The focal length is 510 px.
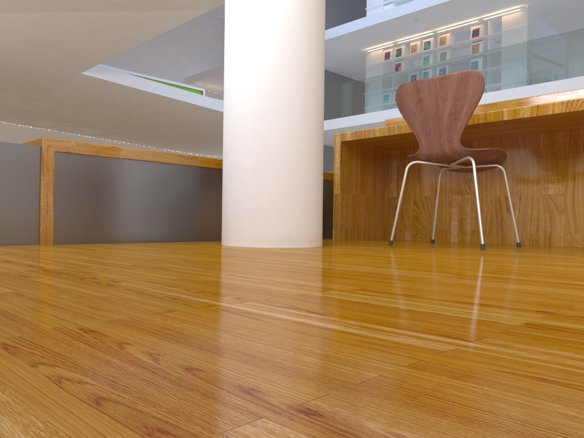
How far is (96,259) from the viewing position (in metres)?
1.25

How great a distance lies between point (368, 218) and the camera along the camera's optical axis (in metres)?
3.02

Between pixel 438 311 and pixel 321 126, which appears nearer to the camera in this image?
pixel 438 311

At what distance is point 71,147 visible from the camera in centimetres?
200

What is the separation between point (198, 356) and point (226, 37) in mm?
1926

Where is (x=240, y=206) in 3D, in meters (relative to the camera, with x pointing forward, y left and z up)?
(1.99, 0.20, 0.05)

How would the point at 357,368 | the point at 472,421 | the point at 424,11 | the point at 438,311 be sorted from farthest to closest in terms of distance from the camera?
1. the point at 424,11
2. the point at 438,311
3. the point at 357,368
4. the point at 472,421

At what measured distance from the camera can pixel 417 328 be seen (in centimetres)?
48

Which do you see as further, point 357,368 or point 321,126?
point 321,126

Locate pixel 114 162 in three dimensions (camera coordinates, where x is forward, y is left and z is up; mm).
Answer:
(2143, 750, 240)

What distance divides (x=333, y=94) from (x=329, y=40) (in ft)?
4.06

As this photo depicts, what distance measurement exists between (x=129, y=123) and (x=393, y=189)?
32.5 ft

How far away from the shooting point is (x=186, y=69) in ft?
49.9

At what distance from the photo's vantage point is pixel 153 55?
14.4 meters

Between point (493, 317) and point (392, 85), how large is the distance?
398 inches

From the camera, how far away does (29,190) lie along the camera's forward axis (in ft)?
6.24

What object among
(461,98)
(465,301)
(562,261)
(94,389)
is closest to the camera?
(94,389)

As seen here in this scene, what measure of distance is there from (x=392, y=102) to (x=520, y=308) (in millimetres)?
9956

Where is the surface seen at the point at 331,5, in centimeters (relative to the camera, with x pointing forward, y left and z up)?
(1354, -105, 570)

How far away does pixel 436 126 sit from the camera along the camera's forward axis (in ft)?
6.77

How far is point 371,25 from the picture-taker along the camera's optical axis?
1039 centimetres

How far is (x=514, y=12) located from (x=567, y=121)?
28.3ft

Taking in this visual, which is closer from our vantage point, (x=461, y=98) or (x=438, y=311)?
(x=438, y=311)
